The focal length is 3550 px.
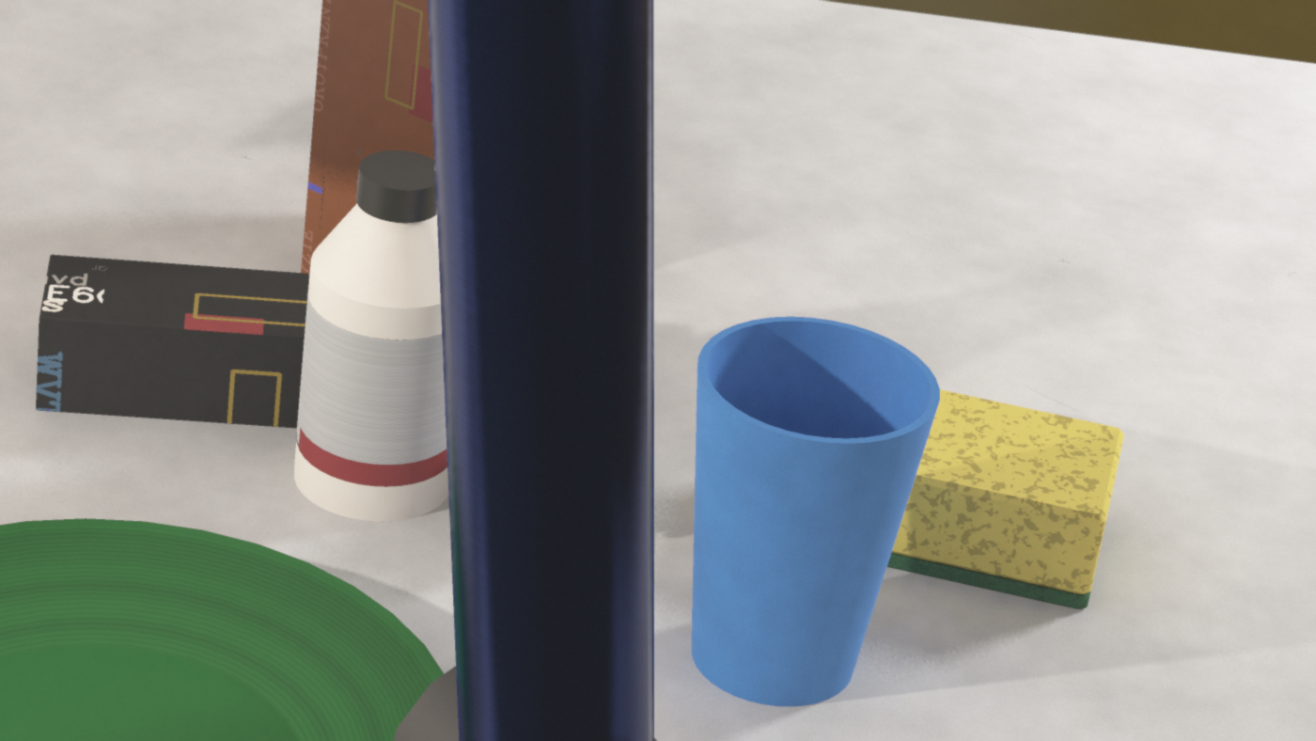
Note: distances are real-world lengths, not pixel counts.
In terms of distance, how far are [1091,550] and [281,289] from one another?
0.319m

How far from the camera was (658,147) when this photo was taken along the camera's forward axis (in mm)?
1572

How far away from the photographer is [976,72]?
66.12 inches

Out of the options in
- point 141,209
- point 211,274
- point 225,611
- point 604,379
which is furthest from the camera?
point 141,209

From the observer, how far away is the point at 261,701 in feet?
3.861

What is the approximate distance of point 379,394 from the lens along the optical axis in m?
1.258

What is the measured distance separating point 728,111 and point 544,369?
31.84 inches

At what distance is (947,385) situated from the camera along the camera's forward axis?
4.661 ft

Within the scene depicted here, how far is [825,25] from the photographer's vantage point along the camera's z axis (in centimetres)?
170.5

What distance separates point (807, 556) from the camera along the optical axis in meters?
1.177

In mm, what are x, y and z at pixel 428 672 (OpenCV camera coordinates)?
(-76, 100, 1171)

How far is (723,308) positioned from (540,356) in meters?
0.644

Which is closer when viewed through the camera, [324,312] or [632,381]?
[632,381]

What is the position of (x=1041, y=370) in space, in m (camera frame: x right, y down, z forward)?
(0.156, 0.000, 1.441)

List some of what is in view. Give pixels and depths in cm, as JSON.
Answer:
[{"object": "cup", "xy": [798, 499], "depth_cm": 116.3}, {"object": "bottle", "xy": [376, 352], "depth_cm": 125.0}]

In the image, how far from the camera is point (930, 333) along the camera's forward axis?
1456 mm

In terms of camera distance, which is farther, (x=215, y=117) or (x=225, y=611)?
(x=215, y=117)

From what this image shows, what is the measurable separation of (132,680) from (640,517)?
1.221 ft
